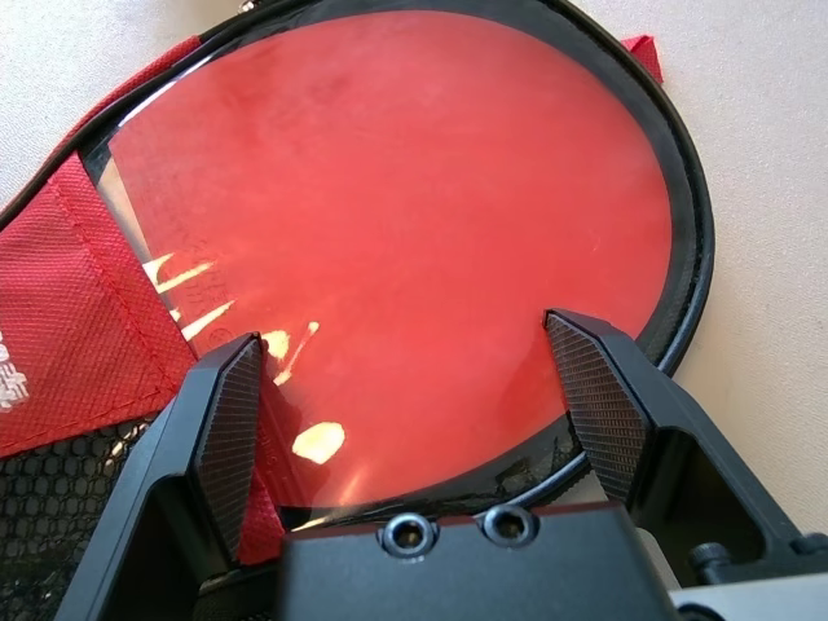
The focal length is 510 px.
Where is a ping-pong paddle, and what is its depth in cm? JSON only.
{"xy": [388, 246], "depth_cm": 13.5}
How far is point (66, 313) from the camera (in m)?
0.13
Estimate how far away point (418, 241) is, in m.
0.14
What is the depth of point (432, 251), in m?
0.14
